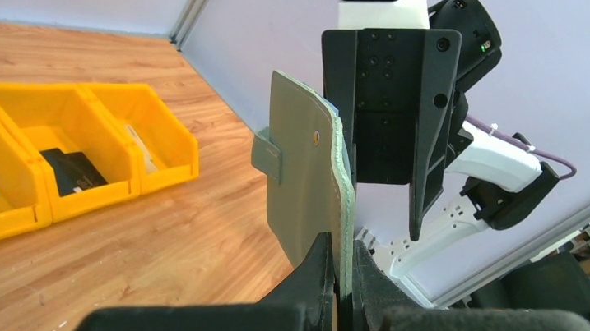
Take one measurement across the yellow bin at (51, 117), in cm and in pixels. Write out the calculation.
Actual size: about 18.5 cm
Edges: (37, 85), (105, 206)
Size in pixels = sqrt((105 - 37)^2 + (206 - 85)^2) = 139 px
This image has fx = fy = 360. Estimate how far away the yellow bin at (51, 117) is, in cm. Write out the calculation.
Distance from the camera = focal length * actual size / size in pixels = 360 * 18.5 / 139 = 47.9 cm
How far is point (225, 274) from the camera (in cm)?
58.0
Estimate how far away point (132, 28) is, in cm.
82.8
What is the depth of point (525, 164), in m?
0.46
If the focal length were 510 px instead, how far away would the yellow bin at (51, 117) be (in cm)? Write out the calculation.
Distance from the camera = focal length * actual size / size in pixels = 510 * 18.5 / 139 = 67.9 cm
